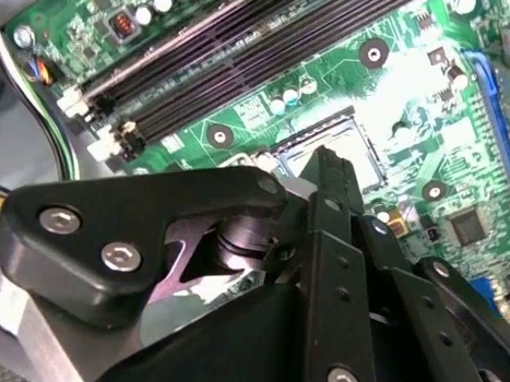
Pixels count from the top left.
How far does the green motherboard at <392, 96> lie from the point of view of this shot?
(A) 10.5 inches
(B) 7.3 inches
(B)
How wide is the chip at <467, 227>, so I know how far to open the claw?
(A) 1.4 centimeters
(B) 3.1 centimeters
(A)
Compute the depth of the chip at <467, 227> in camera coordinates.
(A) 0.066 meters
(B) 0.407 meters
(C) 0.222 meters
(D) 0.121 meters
(C)
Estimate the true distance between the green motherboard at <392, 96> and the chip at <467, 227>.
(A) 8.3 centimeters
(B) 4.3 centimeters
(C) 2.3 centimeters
(A)
